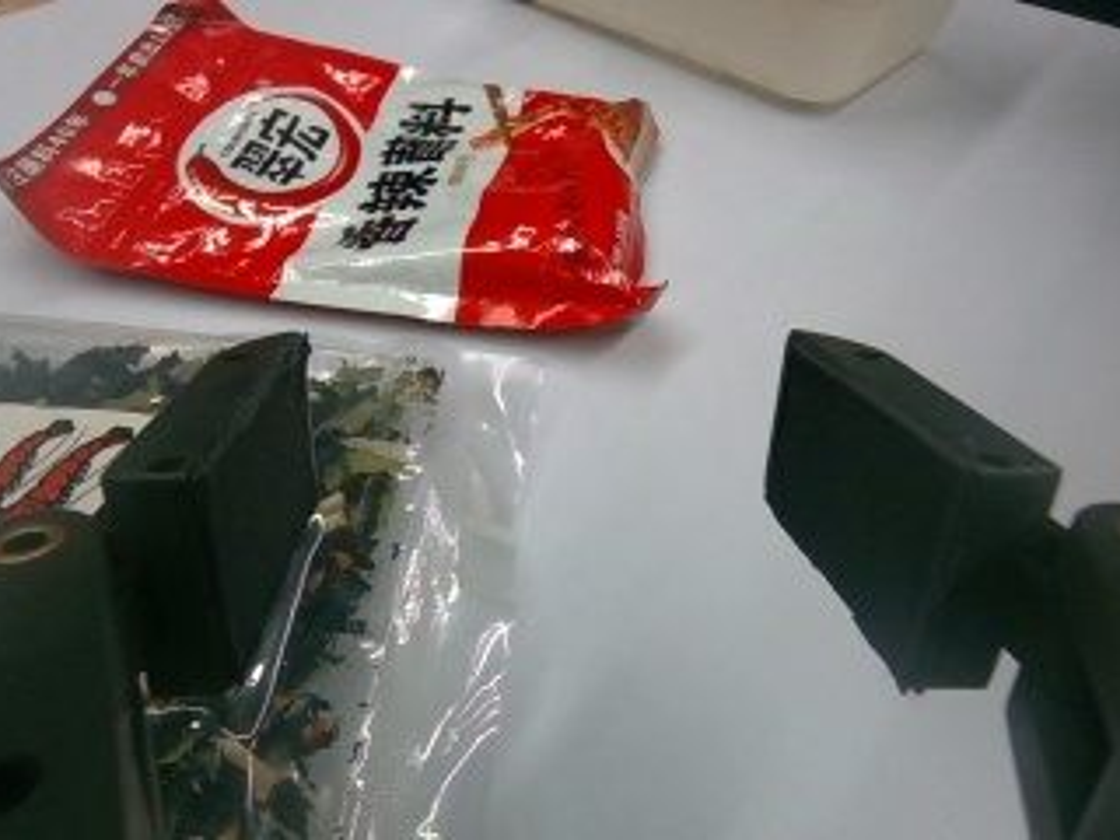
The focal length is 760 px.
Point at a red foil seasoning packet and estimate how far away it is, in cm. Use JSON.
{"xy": [264, 166], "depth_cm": 27.9}
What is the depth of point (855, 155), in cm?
32.6
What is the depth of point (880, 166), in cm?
32.1
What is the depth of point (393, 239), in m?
0.247
